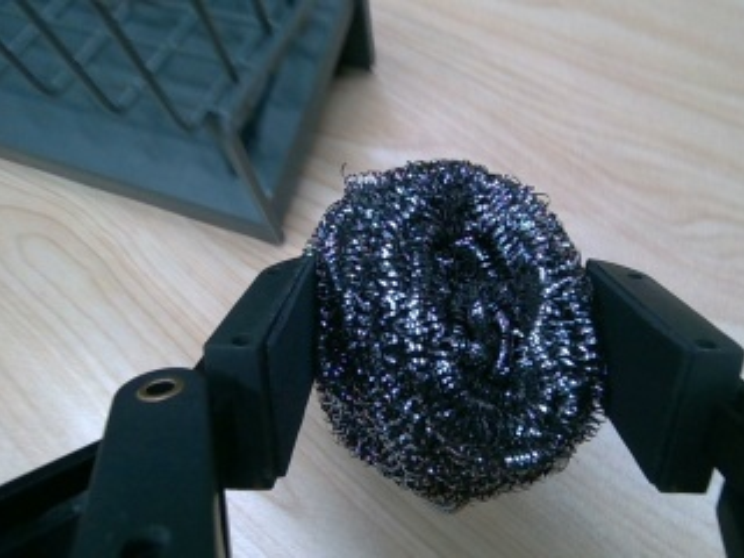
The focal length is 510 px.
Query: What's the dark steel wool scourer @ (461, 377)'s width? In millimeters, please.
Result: 49 millimeters, roughly.
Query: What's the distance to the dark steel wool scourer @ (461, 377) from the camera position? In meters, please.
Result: 0.083 meters from the camera.
